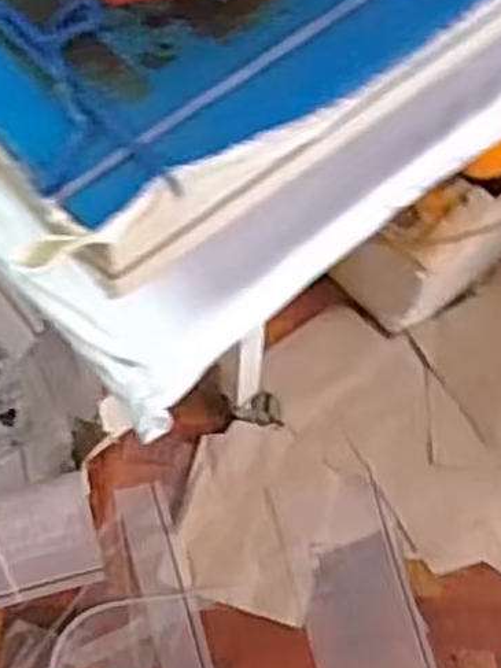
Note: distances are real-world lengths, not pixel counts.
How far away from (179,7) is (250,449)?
3.436 feet

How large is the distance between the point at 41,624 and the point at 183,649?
205 millimetres

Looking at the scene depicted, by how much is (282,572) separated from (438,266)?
51.1cm

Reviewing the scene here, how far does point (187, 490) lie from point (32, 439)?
14.96 inches

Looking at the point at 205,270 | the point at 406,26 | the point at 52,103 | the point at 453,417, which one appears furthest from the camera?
the point at 453,417

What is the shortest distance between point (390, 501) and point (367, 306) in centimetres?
33.4

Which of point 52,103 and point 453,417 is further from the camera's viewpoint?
point 453,417

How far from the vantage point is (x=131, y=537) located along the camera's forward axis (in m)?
1.411

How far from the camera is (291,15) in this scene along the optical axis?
0.495 metres

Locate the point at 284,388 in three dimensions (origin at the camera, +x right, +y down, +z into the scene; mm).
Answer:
(55, 88, 1525)

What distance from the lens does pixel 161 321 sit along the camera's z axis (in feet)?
1.828

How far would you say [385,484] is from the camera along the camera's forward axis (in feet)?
4.778

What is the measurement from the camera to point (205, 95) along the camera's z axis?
1.538 ft

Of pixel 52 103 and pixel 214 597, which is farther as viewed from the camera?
pixel 214 597

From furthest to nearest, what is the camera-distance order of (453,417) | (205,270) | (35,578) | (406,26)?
(453,417) > (35,578) > (205,270) > (406,26)

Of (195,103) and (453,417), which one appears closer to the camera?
(195,103)

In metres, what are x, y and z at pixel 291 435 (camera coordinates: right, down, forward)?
(0.064, 0.158, 1.479)

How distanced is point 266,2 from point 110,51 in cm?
8.6

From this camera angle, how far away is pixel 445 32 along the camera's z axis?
0.508 metres

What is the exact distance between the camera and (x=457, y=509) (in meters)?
1.438

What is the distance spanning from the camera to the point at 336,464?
4.822ft

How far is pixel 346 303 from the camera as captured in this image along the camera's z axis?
160.0 centimetres

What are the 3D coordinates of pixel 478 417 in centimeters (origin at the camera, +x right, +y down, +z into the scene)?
(35.1, 13.0, 147.8)
